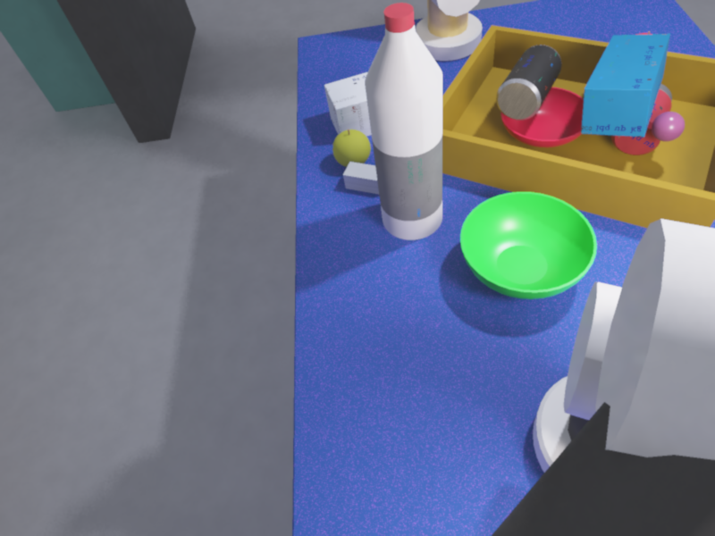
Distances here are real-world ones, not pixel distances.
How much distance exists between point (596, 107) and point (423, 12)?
1.840 meters

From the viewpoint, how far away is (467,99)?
910mm

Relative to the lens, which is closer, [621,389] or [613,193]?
[621,389]

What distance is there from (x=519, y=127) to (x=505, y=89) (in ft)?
0.335

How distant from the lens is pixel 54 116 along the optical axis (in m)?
2.166

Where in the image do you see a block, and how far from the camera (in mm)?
(361, 178), 810 mm

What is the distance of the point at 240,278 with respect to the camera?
1536 mm

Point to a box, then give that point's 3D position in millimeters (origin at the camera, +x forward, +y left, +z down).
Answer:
(625, 86), at (664, -333, -226)

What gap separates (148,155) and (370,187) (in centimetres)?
138.6

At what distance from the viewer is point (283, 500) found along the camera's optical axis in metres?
1.150

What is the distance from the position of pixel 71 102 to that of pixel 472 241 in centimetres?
204.1

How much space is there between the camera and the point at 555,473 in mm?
247

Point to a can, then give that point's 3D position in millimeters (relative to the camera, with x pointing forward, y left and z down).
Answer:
(529, 82), at (760, -245, -264)

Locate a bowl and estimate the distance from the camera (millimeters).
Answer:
[527, 245], 725 millimeters

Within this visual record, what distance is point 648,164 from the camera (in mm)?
787

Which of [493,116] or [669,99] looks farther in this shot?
[493,116]

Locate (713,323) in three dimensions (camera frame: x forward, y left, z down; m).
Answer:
(0.192, -0.128, 0.020)

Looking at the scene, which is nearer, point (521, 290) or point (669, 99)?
point (521, 290)

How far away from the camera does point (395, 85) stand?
57.2cm

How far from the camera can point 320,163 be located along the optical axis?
0.885 metres

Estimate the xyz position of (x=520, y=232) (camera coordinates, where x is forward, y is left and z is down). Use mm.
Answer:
(732, -224, -48)
